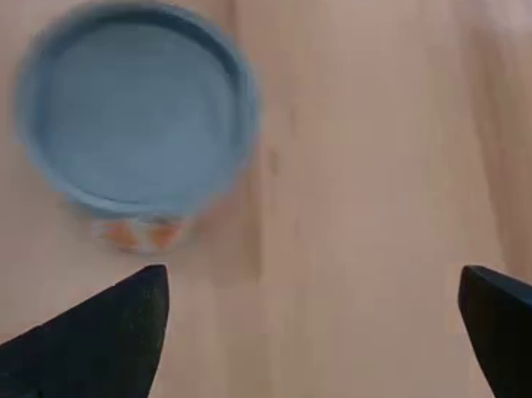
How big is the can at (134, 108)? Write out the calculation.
Actual size ~ 6.5 cm
Endpoints: (51, 25), (220, 194)
Size in the image = sqrt((220 - 51)**2 + (194 - 25)**2) = 239 px
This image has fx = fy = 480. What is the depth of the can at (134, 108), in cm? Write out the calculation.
Distance = focal length * actual size / size in the image = 480 * 6.5 / 239 = 13.1 cm
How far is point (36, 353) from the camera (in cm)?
6.5
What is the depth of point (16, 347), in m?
0.07
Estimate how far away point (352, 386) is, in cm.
17.7
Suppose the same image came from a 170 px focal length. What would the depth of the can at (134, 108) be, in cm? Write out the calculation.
Distance = focal length * actual size / size in the image = 170 * 6.5 / 239 = 4.6 cm
